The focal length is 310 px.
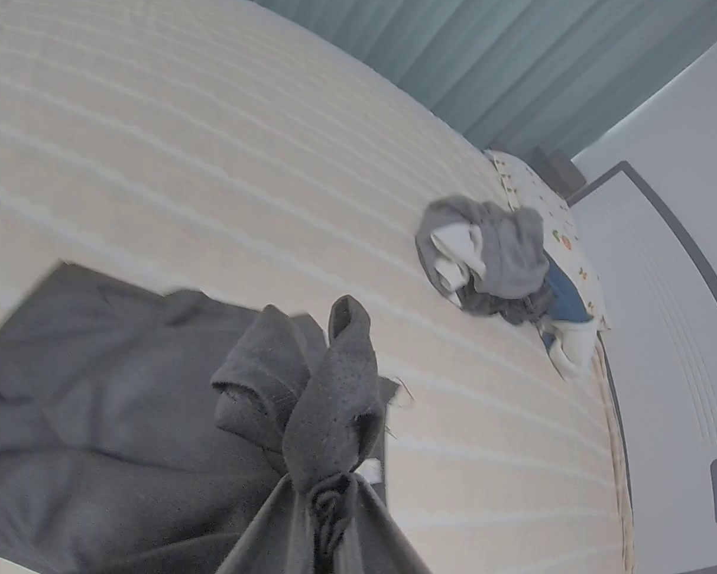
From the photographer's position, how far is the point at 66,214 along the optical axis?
0.645 feet

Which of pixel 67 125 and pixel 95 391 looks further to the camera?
pixel 67 125

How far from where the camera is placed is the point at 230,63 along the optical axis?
483 mm

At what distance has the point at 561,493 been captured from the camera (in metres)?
0.404

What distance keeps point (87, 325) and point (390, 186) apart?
1.606ft

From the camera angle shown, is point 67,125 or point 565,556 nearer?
point 67,125

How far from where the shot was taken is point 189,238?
26.0 centimetres

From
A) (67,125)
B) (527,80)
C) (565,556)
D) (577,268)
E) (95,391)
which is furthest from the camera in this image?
(527,80)

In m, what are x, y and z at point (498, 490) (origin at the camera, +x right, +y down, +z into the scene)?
(0.186, 0.252, 0.326)

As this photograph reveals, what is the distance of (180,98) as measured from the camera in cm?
35.5

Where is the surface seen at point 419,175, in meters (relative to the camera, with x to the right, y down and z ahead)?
(0.132, -0.238, 0.644)

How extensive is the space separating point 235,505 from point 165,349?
11.6 cm

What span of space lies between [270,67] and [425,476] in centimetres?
75.8

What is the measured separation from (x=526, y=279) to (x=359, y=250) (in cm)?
25.3

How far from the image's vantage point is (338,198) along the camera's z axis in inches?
16.82

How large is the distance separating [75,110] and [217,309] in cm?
32.0

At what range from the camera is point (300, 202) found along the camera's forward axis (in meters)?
0.377

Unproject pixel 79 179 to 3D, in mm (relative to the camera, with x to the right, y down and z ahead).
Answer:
(-262, -112, 217)

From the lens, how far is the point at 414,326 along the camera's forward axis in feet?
1.247

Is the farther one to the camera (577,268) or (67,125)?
(577,268)

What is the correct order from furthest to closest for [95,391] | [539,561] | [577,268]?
1. [577,268]
2. [539,561]
3. [95,391]

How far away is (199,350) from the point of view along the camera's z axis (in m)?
0.202

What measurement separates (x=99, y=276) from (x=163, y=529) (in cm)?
18.9
